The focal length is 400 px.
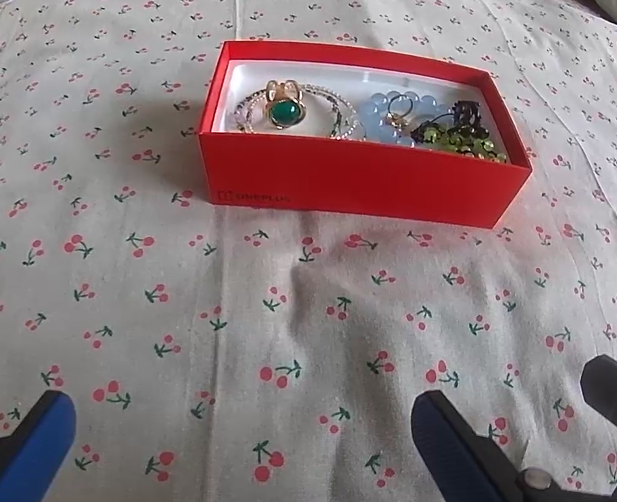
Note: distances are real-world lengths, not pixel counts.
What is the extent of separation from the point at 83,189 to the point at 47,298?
0.244 feet

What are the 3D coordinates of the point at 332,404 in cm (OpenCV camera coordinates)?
(1.2, 6.7, 16.8)

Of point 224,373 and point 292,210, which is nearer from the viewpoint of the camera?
point 224,373

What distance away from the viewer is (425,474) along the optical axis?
150mm

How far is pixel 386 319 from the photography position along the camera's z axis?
19.1 cm

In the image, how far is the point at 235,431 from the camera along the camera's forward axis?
0.155 meters

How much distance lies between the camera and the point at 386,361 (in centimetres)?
18.0

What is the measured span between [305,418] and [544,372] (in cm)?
12.9

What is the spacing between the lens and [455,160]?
0.623 feet

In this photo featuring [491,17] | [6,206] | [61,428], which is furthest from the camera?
[491,17]

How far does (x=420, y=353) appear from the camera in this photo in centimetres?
18.3

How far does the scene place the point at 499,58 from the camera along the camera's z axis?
1.188 ft

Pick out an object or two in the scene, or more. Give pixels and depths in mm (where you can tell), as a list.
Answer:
- green stone [284, 111]: 205 mm
- red box [363, 185]: 206 mm
- pale blue bead bracelet [379, 123]

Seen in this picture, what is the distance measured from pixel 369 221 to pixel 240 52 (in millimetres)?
133

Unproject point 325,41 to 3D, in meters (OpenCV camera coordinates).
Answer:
(0.022, -0.188, 0.328)

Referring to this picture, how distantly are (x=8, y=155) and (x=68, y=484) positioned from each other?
246 mm

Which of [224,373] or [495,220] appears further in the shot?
[495,220]

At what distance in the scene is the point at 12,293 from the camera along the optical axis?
0.175m
